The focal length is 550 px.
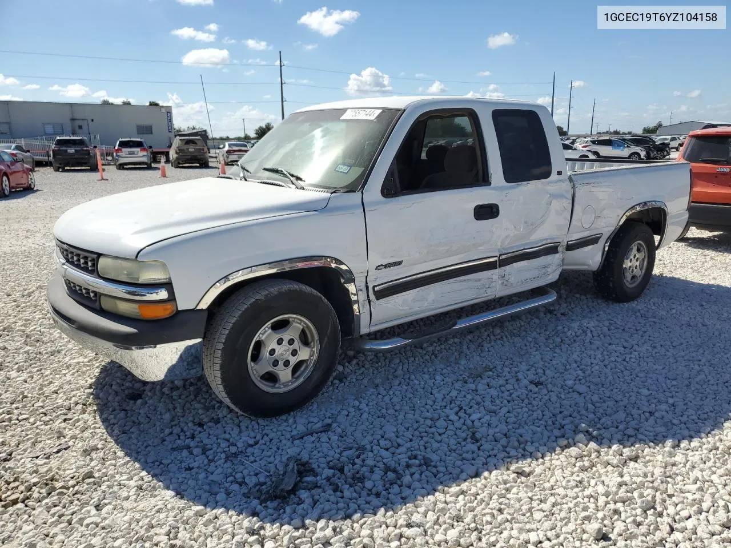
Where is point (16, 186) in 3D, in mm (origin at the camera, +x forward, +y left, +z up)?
(15969, 10197, 2543)

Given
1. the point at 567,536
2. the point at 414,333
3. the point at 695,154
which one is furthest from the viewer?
the point at 695,154

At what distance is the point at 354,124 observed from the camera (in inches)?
152

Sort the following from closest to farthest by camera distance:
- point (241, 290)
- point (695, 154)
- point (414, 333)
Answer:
point (241, 290) → point (414, 333) → point (695, 154)

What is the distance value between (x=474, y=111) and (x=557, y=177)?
0.97m

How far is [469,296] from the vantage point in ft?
13.5

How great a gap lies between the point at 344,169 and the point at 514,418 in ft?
6.31

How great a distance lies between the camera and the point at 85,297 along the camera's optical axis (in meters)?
3.22

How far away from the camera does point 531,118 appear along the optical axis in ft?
14.6

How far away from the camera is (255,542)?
7.93ft

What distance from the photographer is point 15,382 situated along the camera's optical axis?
3818 millimetres

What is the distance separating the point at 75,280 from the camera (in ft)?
10.6

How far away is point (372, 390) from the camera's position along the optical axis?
3.77m

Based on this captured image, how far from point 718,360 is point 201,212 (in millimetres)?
3937

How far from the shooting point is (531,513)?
2582mm

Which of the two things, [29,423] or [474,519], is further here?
[29,423]

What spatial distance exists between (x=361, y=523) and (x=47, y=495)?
1.58m

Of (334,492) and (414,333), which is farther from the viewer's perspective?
(414,333)

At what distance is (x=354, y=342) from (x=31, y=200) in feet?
46.6

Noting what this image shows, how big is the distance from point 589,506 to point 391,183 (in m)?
2.15

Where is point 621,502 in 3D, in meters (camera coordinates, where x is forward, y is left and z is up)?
(2.66, -1.24, -1.11)

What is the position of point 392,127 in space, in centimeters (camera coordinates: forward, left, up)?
(367, -18, 98)

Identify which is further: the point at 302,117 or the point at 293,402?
the point at 302,117
